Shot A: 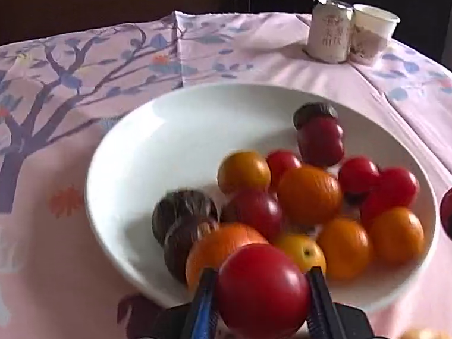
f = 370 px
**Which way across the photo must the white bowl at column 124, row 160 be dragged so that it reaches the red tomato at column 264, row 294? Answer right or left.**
Right

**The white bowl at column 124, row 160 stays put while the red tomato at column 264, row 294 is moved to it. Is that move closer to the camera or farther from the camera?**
Farther

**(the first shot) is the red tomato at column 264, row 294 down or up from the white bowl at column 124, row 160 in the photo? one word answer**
Down

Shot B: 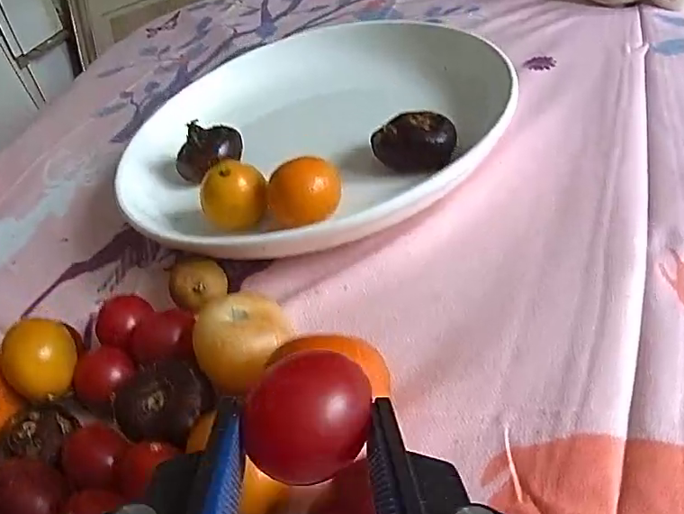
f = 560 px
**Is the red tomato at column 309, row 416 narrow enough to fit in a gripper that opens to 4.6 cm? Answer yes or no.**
Yes

